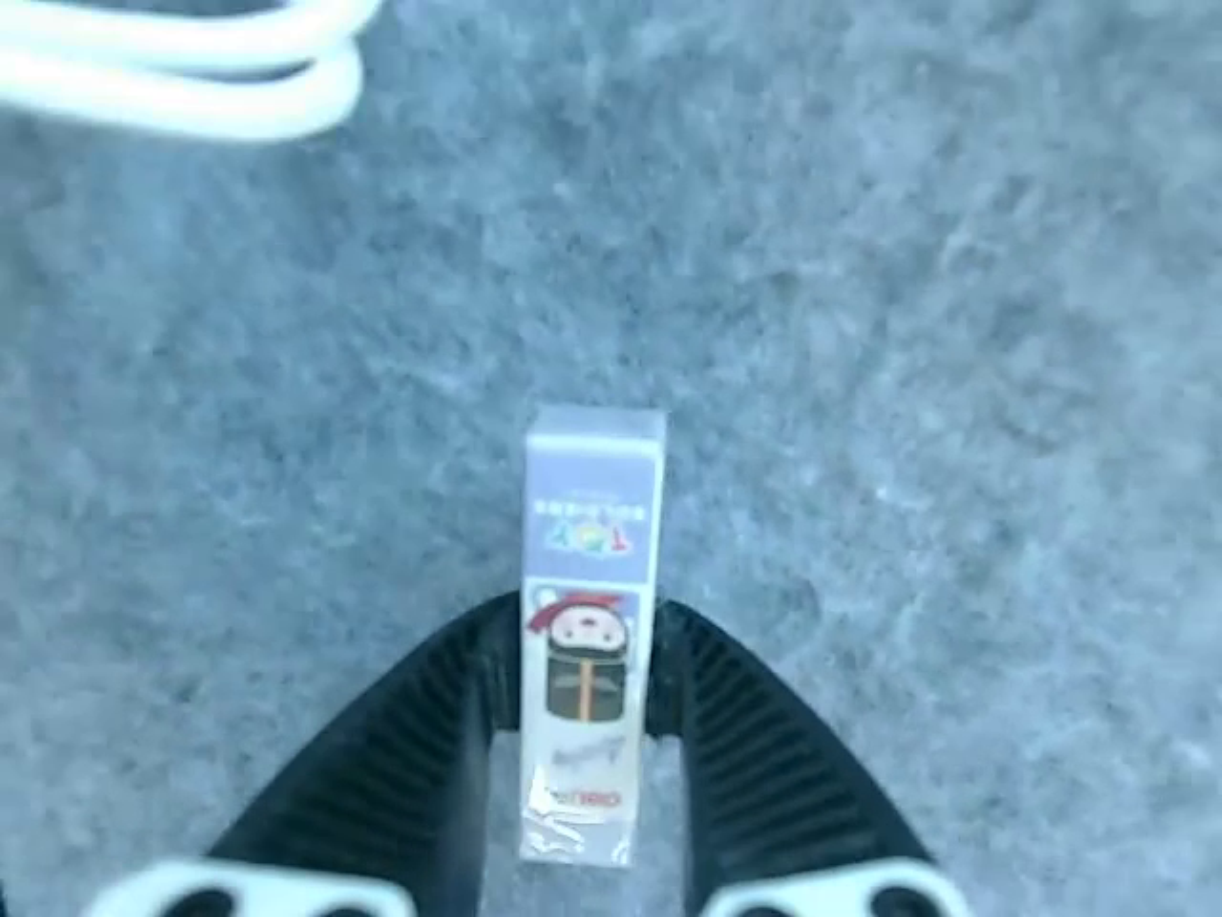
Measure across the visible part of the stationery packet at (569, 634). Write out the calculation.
Actual span ≈ 1.7 cm
Edges: (522, 632), (652, 639)
Span in pixels = √((652 − 522)² + (639 − 632)²) = 130 px
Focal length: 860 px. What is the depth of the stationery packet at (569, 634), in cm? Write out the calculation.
Distance = focal length × actual span ÷ span in pixels = 860 × 1.7 ÷ 130 = 11.2 cm
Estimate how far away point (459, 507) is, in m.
0.14
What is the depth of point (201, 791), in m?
0.15
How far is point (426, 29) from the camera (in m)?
0.13
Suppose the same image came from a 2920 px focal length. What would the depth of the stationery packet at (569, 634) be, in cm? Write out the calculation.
Distance = focal length × actual span ÷ span in pixels = 2920 × 1.7 ÷ 130 = 38.2 cm
